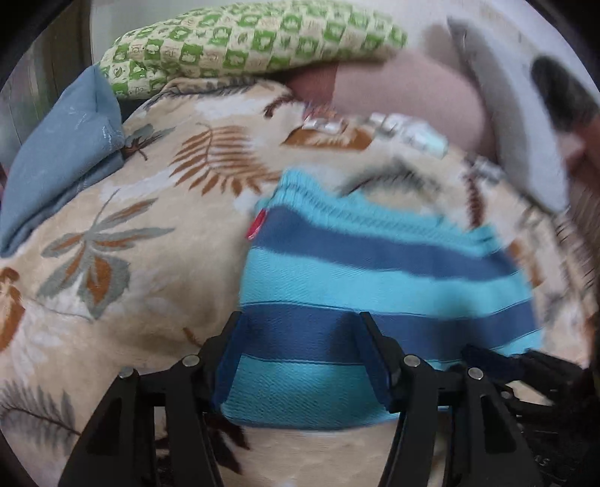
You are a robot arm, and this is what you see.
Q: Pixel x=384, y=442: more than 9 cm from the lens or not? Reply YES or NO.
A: YES
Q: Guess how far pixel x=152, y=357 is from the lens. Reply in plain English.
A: About 12.0 cm.
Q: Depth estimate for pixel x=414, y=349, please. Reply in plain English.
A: It's 13.2 cm away.
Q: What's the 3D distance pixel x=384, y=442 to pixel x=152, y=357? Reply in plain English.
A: That's roughly 16.9 cm.
